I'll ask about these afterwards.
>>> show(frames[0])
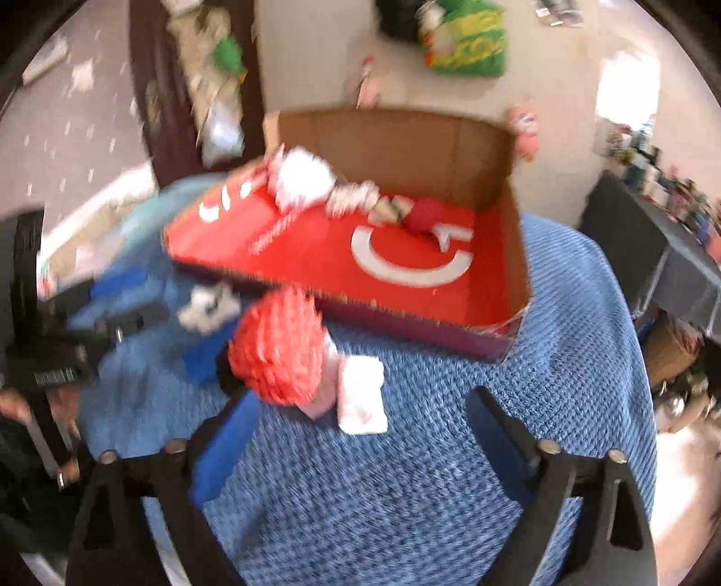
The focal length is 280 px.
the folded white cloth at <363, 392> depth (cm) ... 17
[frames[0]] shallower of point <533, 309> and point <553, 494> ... point <553, 494>
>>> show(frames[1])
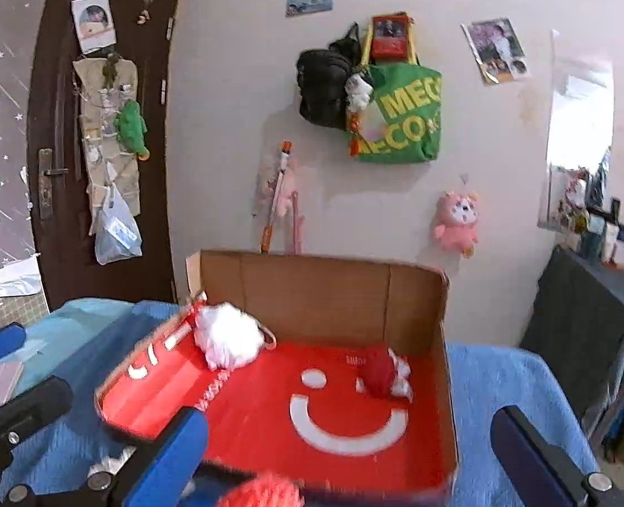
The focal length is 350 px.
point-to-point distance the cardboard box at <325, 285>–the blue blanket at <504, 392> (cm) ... 28
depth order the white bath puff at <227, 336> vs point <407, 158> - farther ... point <407, 158>
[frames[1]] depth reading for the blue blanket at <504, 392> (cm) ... 37
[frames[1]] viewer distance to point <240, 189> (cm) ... 153
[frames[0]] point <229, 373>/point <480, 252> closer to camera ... point <229, 373>
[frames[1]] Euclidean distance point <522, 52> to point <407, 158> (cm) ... 68
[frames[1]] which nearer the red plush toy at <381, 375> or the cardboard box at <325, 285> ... red plush toy
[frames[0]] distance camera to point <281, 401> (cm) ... 16
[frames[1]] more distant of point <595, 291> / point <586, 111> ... point <586, 111>
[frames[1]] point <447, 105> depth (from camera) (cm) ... 116
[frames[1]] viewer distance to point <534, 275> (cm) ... 120
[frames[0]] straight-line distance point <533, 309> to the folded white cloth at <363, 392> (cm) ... 19
